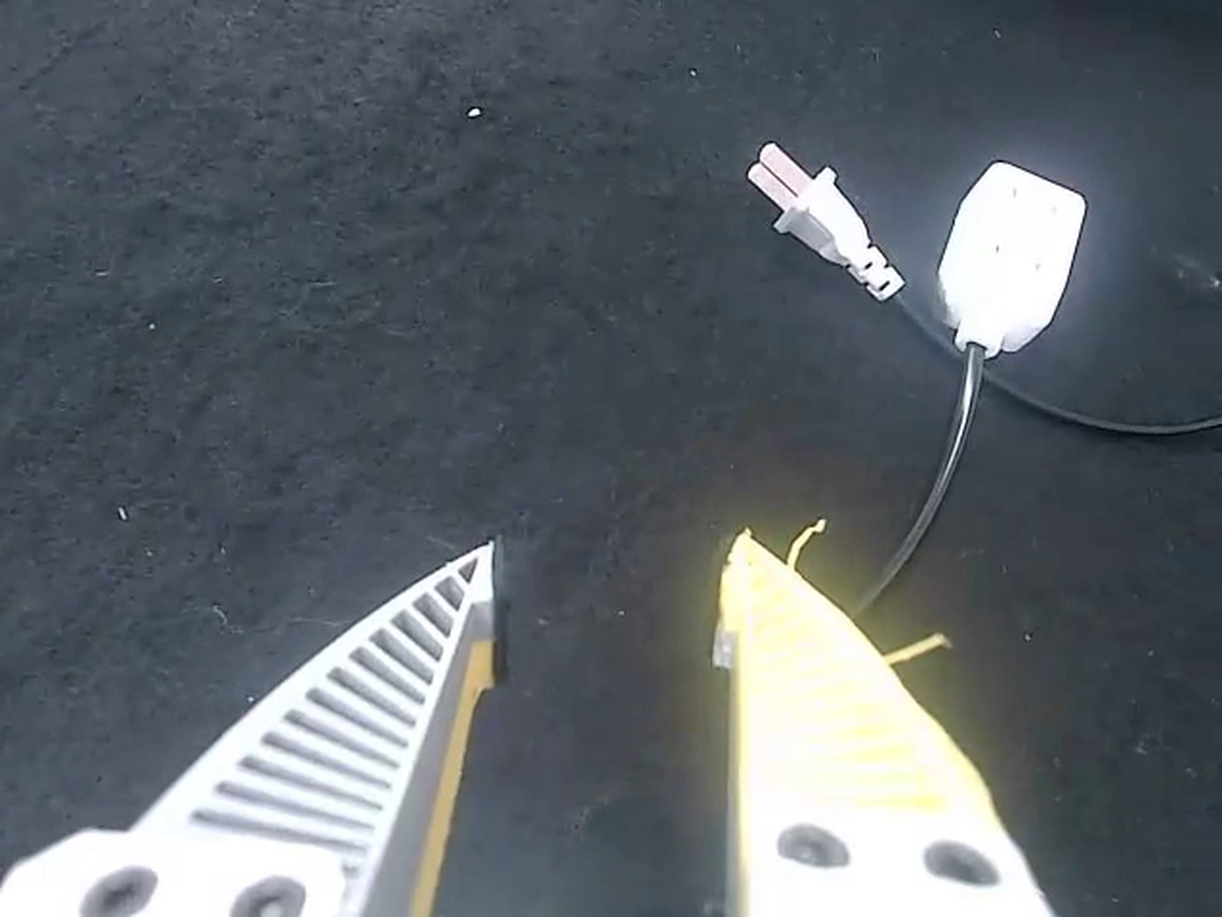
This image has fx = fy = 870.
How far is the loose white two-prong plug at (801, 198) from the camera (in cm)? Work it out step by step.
True size ≈ 4.7 cm
Edges: (754, 165), (882, 254)
Size in the image = sqrt((882 - 754)^2 + (254 - 165)^2) = 156 px
Distance = focal length * true size / size in the image = 870 * 4.7 / 156 = 26.2 cm
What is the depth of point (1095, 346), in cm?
26.3
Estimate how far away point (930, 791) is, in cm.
8.2
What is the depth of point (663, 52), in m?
0.29
